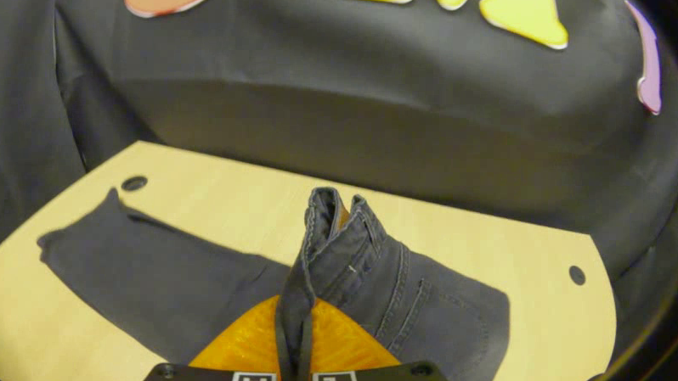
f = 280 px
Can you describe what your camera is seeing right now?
Your orange-tipped gripper is at a pair of dark trousers lying on a pale wooden table, with black sheeting and some colourful shapes behind it.
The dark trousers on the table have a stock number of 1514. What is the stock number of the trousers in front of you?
The trousers' stock number is 1514.
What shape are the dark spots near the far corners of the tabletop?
They are round.
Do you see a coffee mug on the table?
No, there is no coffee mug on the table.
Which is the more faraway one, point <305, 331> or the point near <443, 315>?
the point near <443, 315>
